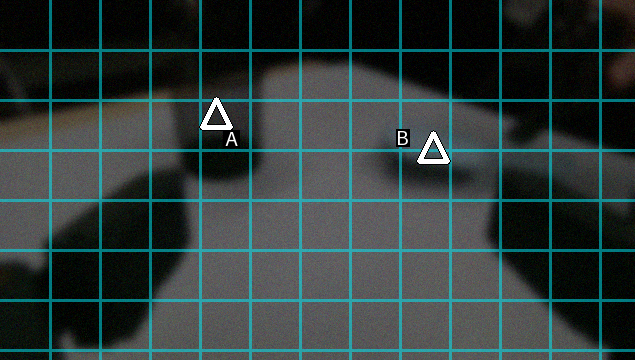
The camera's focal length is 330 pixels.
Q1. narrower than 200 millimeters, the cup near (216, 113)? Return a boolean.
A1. true

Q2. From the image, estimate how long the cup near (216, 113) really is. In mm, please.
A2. 126 millimeters

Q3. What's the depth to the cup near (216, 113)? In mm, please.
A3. 274 millimeters

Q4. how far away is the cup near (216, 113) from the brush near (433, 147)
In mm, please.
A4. 216 millimeters

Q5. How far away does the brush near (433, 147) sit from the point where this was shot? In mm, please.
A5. 337 millimeters

